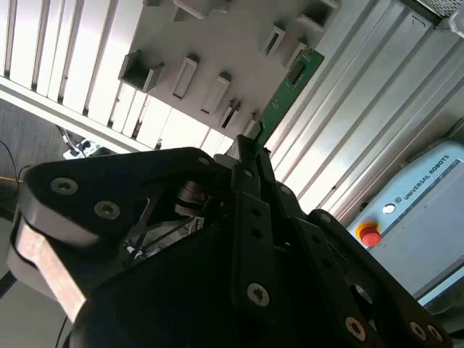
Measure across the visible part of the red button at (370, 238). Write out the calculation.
Actual span ≈ 3.0 cm
Endpoints: (365, 227), (374, 245)
Span in the image = sqrt((374 - 365)^2 + (245 - 227)^2) = 20 px
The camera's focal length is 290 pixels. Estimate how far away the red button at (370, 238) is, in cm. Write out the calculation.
Distance = focal length * actual span / span in the image = 290 * 3.0 / 20 = 43.5 cm
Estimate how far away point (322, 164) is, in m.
0.439
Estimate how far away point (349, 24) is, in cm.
34.3
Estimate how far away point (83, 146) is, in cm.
139.3
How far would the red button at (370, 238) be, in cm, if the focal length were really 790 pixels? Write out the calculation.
Distance = focal length * actual span / span in the image = 790 * 3.0 / 20 = 118.5 cm
